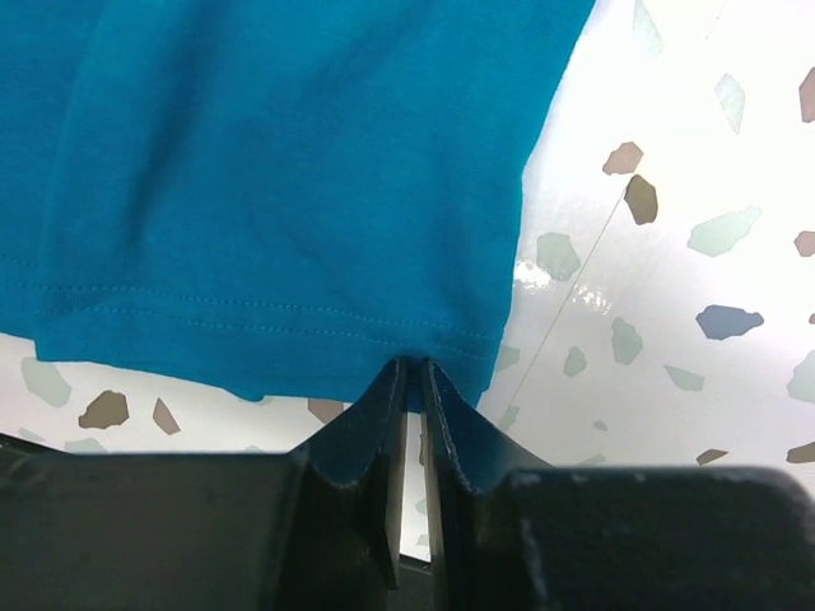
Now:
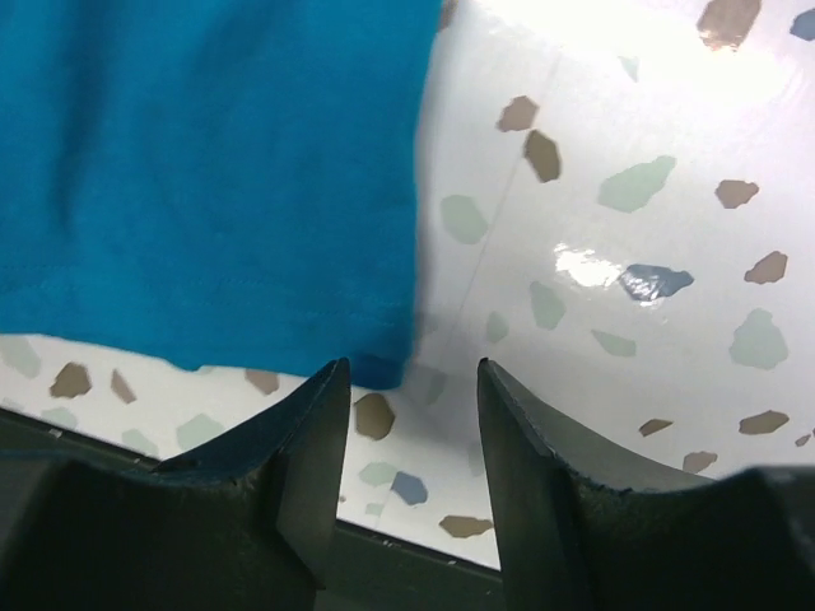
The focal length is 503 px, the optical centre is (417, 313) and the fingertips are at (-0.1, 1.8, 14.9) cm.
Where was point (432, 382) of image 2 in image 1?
[504, 413]
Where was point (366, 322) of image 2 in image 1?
[449, 353]
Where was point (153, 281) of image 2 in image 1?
[224, 307]
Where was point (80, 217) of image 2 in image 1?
[152, 235]
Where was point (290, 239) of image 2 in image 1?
[382, 268]
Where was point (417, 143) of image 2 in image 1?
[526, 178]
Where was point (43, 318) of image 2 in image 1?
[96, 344]
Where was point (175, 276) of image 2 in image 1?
[249, 302]
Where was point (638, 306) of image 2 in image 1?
[711, 343]
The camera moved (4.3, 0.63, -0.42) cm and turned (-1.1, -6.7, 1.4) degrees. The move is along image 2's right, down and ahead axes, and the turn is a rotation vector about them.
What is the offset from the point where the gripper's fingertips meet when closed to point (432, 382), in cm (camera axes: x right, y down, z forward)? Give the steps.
In image 1: (504, 413)
Lens distortion: small
Corrected for the turn = (504, 413) rotated by (1.1, 6.7, -1.4) degrees = (568, 403)
Parallax in x = 568 - 432 = 136 px
Pixels from centre = 568 - 417 = 151 px
Depth = (focal length * move right - pixels from centre * move ahead) / parallax = (503 * 4.3 - 151 * (-0.42)) / 136 = (2162.9 - (-63.42)) / 136 = 2226.32 / 136 = 16.4 cm
Right of the camera = (x - centre x) * depth / focal length = (432 - 417) * 16.4 / 503 = 0.5 cm
Down from the camera = (y - centre y) * depth / focal length = (382 - 313) * 16.4 / 503 = 2.2 cm
Offset = (right, down, depth) - fingertips = (0.5, 2.2, 16.4) - (-0.1, 1.8, 14.9) = (0.6, 0.4, 1.5) cm
Between the fingers? maybe
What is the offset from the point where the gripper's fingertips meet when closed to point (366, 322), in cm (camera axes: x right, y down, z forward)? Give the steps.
In image 1: (449, 353)
Lens distortion: small
Corrected for the turn = (449, 353) rotated by (1.1, 6.7, -1.4) degrees = (510, 342)
Parallax in x = 510 - 366 = 144 px
Pixels from centre = 510 - 417 = 93 px
Depth = (focal length * move right - pixels from centre * move ahead) / parallax = (503 * 4.3 - 93 * (-0.42)) / 144 = (2162.9 - (-39.06)) / 144 = 2201.96 / 144 = 15.3 cm
Right of the camera = (x - centre x) * depth / focal length = (366 - 417) * 15.3 / 503 = -1.6 cm
Down from the camera = (y - centre y) * depth / focal length = (322 - 313) * 15.3 / 503 = 0.3 cm
Offset = (right, down, depth) - fingertips = (-1.6, 0.3, 15.3) - (-0.1, 1.8, 14.9) = (-1.5, -1.5, 0.4) cm
Between the fingers? maybe
